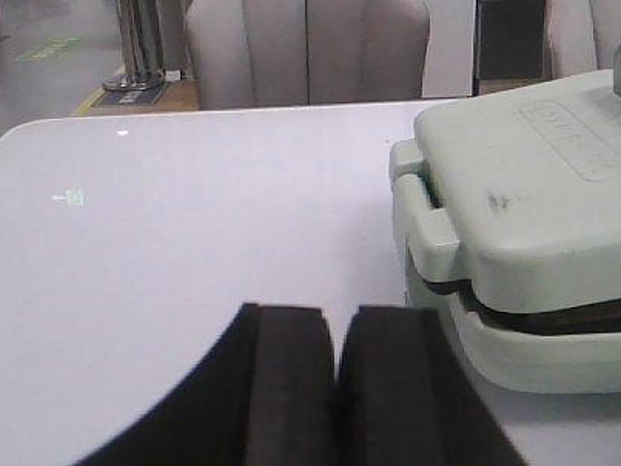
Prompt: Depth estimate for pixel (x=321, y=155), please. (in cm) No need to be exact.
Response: 76

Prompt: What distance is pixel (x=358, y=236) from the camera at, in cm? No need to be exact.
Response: 59

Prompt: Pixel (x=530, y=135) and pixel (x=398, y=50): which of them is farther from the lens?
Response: pixel (x=398, y=50)

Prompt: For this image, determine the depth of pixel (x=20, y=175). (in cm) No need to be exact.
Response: 76

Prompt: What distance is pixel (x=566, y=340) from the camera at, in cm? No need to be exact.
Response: 35

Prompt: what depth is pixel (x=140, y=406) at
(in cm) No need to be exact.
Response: 42

